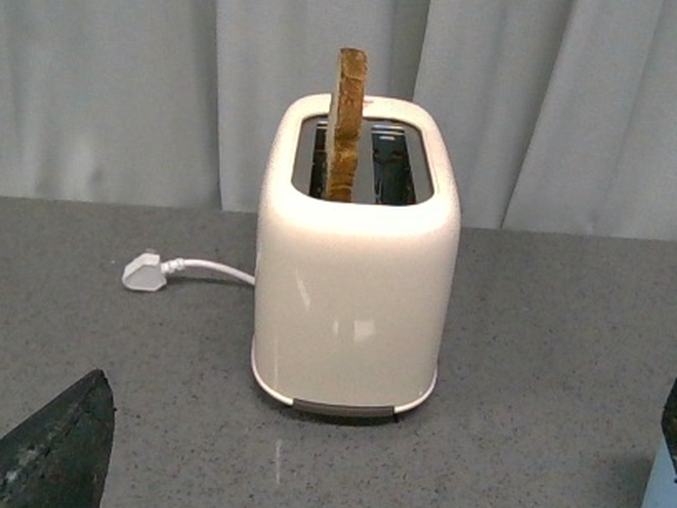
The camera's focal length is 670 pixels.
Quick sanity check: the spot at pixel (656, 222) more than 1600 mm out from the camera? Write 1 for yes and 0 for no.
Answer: 0
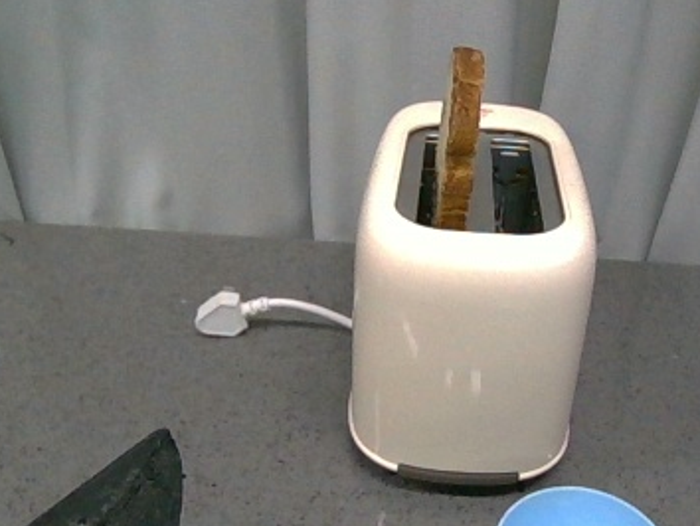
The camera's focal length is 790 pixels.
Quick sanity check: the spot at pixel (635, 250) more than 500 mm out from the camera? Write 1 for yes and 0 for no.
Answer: 1
